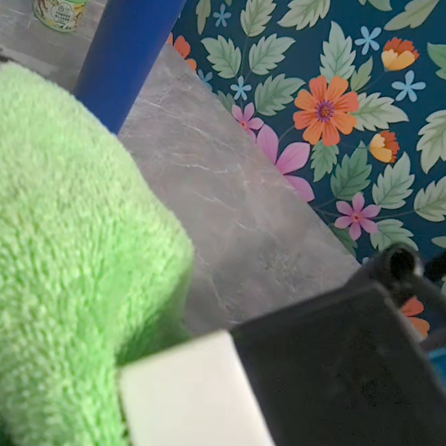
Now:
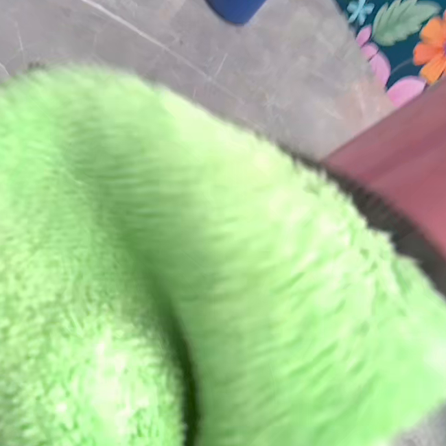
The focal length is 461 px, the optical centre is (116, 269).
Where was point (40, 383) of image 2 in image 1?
moved
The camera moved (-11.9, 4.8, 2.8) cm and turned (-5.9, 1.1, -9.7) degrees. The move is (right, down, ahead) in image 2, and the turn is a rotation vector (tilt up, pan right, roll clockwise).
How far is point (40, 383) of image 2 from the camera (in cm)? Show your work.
Match in image 1: it moved, so can't triangulate
Estimated depth ~ 6.4 cm
